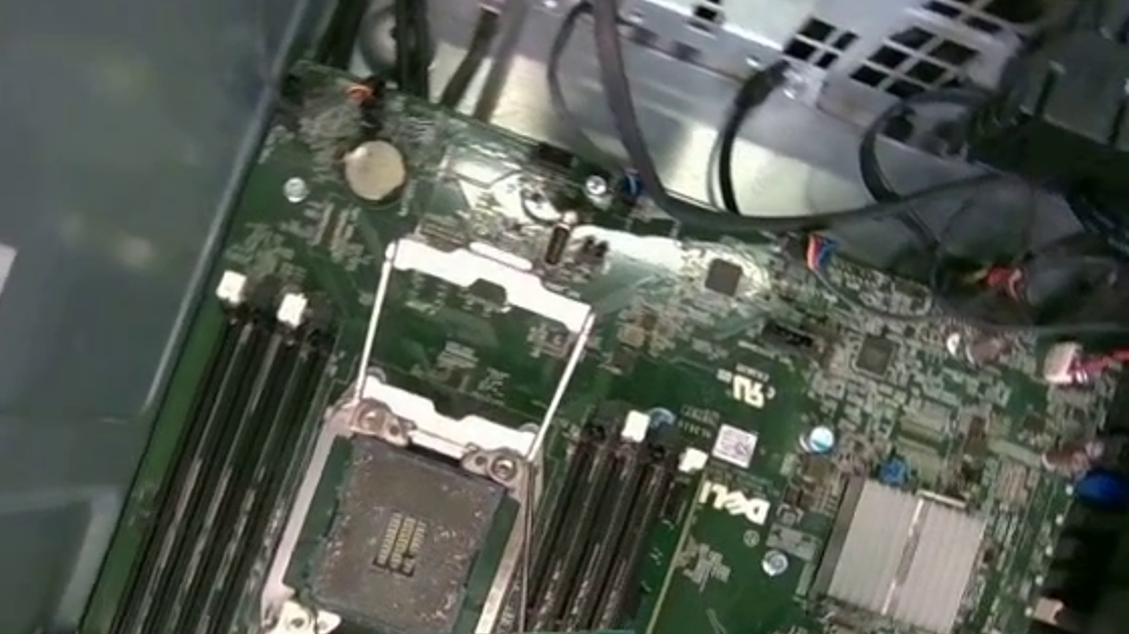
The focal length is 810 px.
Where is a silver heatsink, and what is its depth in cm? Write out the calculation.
Position in the image: (901, 552)
Opposite edges: (834, 530), (969, 578)
Size in the image = sqrt((969 - 834)**2 + (578 - 530)**2) = 143 px
Actual size ~ 4.5 cm
Distance from the camera = focal length * actual size / size in the image = 810 * 4.5 / 143 = 25.5 cm
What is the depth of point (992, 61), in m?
0.247
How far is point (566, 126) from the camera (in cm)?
28.4
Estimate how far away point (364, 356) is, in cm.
24.2
